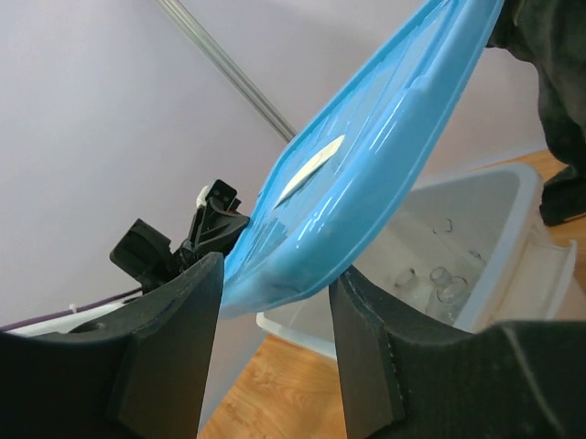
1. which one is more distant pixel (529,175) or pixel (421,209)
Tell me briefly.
Farther: pixel (421,209)
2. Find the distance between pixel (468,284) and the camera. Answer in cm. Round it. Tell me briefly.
46 centimetres.
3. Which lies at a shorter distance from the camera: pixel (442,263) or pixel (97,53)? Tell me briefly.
Pixel (442,263) is the nearer one.
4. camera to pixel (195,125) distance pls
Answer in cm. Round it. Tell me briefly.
That's 86 centimetres.
